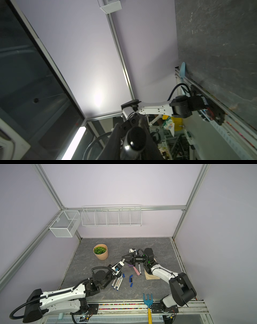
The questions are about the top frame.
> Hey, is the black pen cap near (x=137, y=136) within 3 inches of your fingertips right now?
Yes
